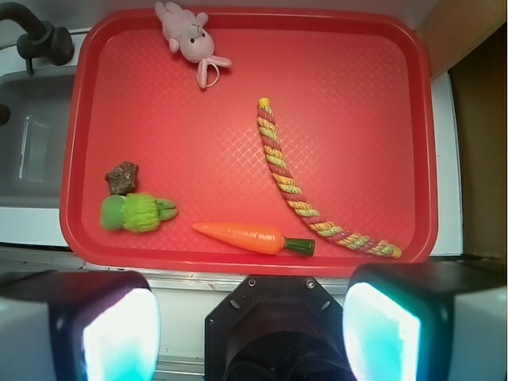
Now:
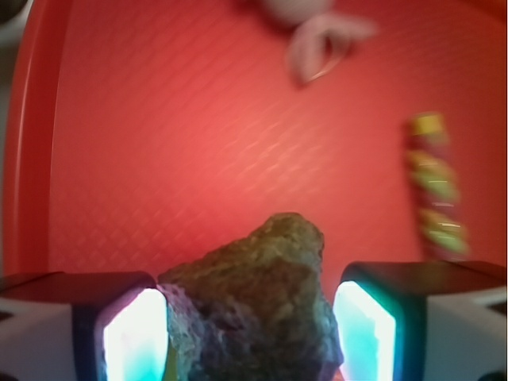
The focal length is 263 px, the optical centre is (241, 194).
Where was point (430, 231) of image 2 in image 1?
[268, 157]
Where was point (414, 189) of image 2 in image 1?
[261, 137]
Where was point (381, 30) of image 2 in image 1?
[246, 59]
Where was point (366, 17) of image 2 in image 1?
[238, 53]
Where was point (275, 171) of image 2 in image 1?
[190, 130]
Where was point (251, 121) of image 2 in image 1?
[179, 107]
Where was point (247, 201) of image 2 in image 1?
[176, 145]
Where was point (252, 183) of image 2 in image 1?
[178, 136]
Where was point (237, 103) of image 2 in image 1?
[173, 100]
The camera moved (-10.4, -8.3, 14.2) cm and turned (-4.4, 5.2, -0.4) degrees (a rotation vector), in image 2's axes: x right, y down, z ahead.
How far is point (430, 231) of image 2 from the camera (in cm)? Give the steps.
Match in image 1: (268, 157)
Lens distortion: too large to triangulate
Depth ~ 14.3 cm
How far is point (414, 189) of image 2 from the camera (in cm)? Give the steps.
Match in image 1: (261, 137)
Lens distortion: too large to triangulate
Depth ~ 14.8 cm
